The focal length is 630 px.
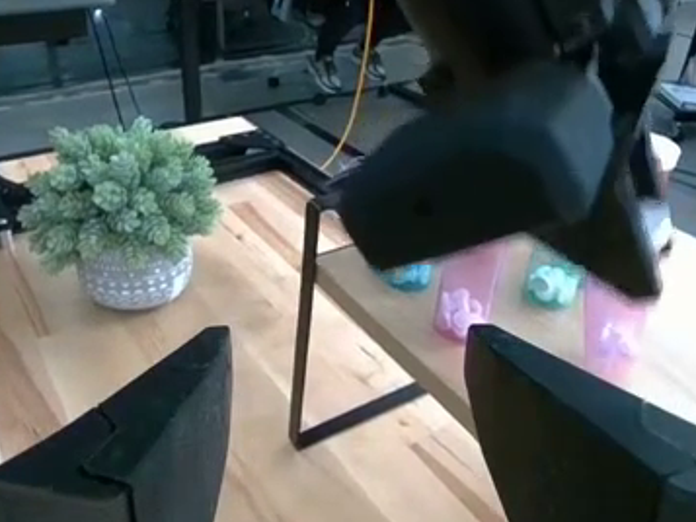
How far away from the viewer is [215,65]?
141.40 inches

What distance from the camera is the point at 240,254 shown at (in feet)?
1.93

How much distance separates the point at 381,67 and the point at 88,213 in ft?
11.20

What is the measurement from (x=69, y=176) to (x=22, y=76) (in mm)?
3419

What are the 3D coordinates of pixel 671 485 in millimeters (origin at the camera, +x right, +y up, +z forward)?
(29, -20, 60)

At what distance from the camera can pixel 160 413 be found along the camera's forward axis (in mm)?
71

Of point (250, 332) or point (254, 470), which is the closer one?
point (254, 470)

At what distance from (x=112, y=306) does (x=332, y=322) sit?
17.5 centimetres

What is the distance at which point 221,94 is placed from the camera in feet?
11.13

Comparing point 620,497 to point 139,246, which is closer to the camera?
point 620,497

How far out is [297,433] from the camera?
395 mm

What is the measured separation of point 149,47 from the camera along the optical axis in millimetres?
3544

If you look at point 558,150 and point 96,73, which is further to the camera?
point 96,73

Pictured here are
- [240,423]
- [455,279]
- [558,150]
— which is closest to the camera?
[558,150]

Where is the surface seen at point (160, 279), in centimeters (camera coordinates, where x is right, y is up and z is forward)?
(-14.6, -1.4, 48.5)

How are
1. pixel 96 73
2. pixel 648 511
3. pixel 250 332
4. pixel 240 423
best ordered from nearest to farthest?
pixel 648 511 < pixel 240 423 < pixel 250 332 < pixel 96 73

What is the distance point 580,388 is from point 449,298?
181mm

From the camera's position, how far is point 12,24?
850 mm

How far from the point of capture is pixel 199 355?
0.296 ft

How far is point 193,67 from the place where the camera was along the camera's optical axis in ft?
8.55

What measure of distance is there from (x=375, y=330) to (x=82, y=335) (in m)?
0.29

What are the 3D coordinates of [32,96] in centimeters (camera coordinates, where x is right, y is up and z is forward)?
(-174.8, 91.1, 333.9)

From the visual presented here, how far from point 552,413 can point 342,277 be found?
230mm
